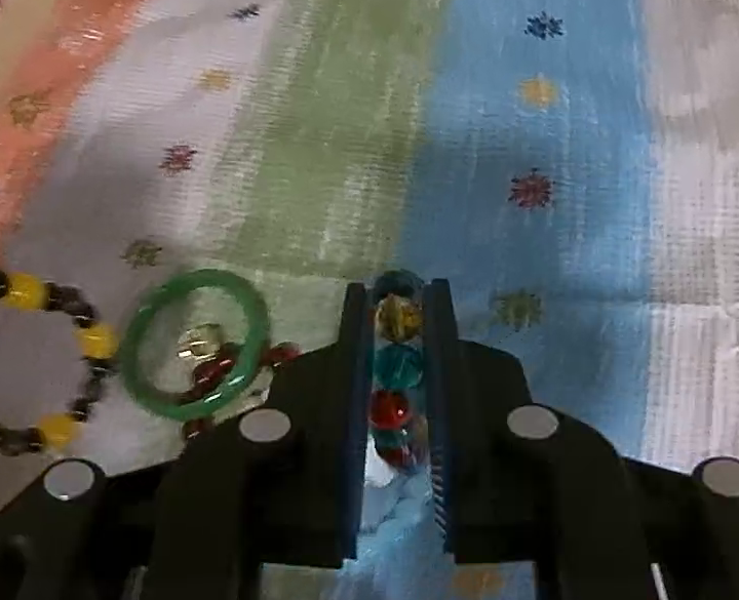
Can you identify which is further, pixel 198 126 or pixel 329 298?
pixel 198 126

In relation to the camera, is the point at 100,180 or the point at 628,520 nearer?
the point at 628,520

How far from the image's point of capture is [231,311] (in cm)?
29.2

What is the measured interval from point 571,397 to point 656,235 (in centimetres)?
8.7

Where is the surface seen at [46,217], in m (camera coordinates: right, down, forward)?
(-0.187, -0.039, 0.331)

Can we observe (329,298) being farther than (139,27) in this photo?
No

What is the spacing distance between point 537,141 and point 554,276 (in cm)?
7.4

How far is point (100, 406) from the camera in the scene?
0.28 m

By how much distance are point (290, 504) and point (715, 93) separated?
12.48 inches

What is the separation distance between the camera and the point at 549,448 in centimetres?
7.8

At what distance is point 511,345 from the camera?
263 mm

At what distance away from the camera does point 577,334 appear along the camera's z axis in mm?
259

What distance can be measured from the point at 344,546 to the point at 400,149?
26.0 cm

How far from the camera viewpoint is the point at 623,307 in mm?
259

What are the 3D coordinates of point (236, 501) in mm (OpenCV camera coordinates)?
(-16, 25, 72)

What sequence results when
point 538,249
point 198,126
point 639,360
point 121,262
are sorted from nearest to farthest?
point 639,360 → point 538,249 → point 121,262 → point 198,126

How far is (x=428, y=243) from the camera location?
0.29m

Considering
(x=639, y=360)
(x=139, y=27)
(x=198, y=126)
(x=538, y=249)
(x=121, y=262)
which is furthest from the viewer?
(x=139, y=27)

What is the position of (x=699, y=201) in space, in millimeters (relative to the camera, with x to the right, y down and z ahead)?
(157, -41, 269)

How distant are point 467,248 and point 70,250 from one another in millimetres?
211

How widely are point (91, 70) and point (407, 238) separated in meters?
0.25

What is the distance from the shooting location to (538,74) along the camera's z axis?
1.036 feet

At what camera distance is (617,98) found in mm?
300
